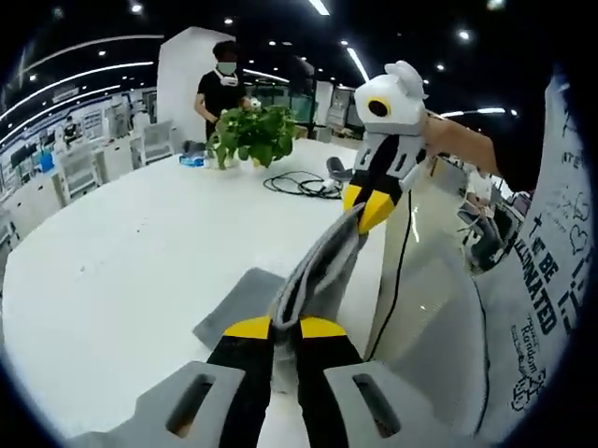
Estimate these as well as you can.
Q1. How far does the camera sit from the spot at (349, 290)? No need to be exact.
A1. 37 cm

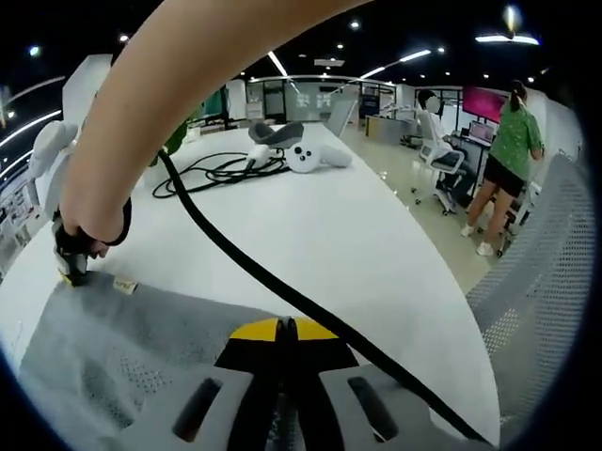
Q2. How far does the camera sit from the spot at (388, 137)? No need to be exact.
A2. 492 cm

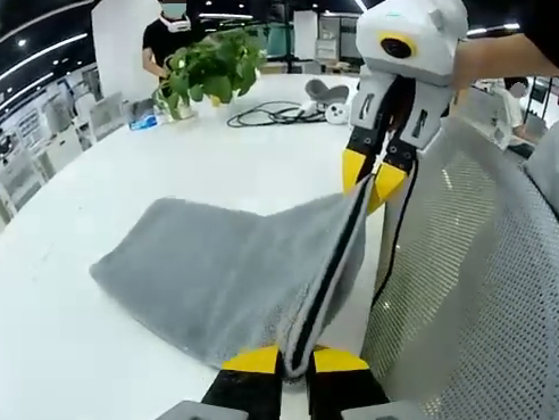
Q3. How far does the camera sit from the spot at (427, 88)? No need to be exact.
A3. 15 cm

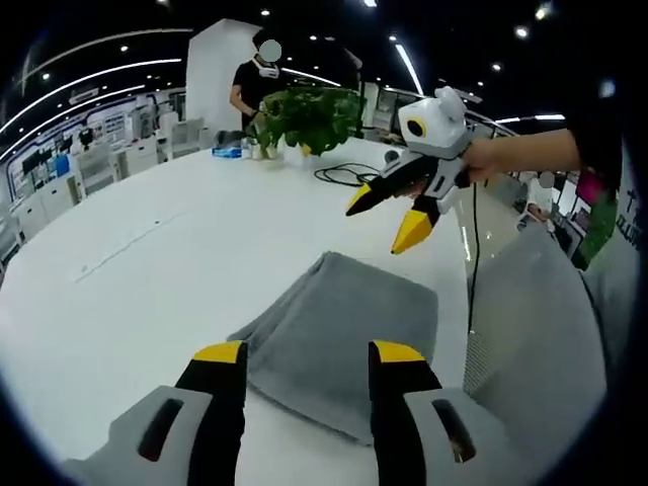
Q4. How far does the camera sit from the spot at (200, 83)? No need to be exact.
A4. 225 cm

